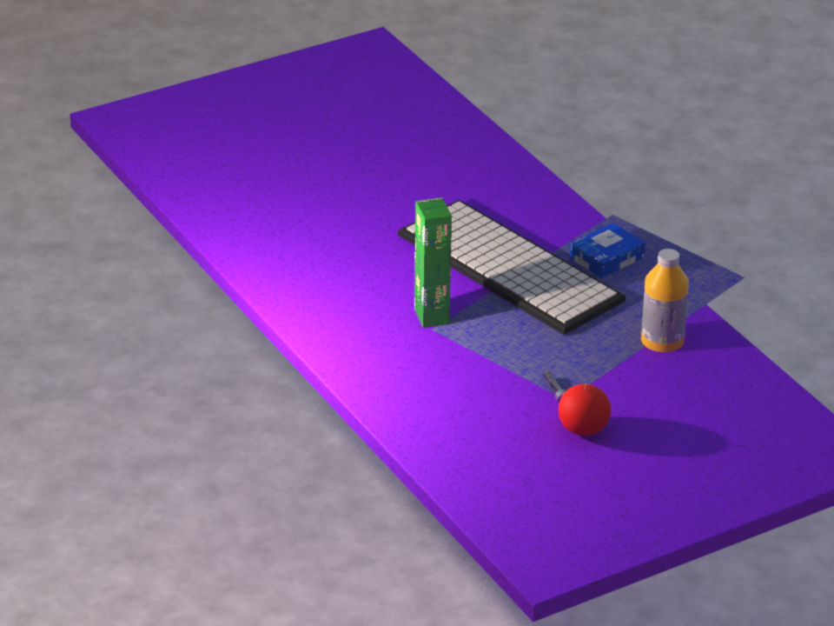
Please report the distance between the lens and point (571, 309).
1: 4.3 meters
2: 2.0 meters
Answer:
1: 4.3 meters
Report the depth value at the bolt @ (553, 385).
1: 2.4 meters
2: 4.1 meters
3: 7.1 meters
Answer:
2: 4.1 meters
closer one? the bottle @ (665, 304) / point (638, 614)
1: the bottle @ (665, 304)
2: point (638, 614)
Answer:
1: the bottle @ (665, 304)
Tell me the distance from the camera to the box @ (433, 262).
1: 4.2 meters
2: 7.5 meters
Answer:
1: 4.2 meters
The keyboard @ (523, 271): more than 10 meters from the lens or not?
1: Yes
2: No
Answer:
2: No
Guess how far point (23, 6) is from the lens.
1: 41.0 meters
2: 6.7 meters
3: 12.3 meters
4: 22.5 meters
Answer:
2: 6.7 meters
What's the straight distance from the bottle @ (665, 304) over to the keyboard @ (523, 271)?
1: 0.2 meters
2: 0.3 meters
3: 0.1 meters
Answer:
2: 0.3 meters
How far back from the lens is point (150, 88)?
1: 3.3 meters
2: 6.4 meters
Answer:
2: 6.4 meters
